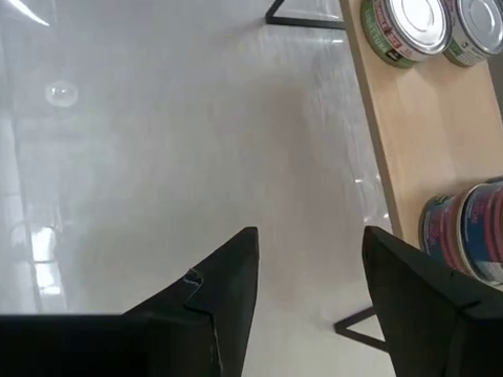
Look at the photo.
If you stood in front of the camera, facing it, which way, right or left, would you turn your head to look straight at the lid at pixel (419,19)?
left
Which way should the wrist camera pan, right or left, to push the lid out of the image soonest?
left
